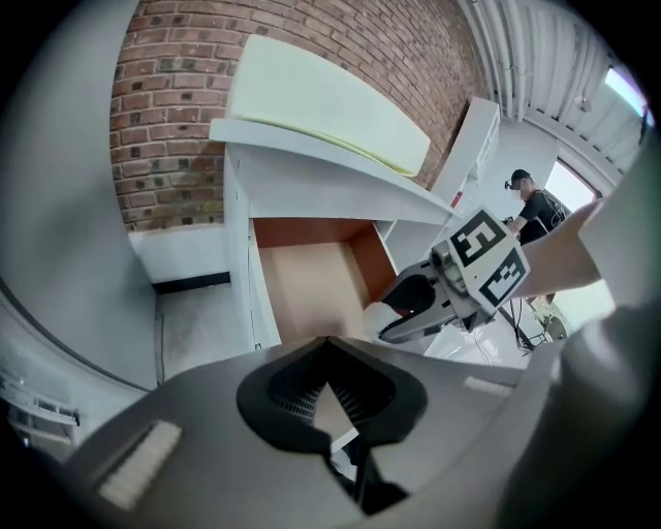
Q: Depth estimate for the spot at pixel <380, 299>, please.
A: Around 8.8 in.
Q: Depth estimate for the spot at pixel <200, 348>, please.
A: Around 21.5 in.
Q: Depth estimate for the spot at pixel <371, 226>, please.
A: Around 14.6 in.
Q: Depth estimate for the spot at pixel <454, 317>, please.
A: Around 5.3 in.
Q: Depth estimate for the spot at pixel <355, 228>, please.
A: Around 14.8 in.
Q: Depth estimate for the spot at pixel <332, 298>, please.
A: Around 13.2 in.
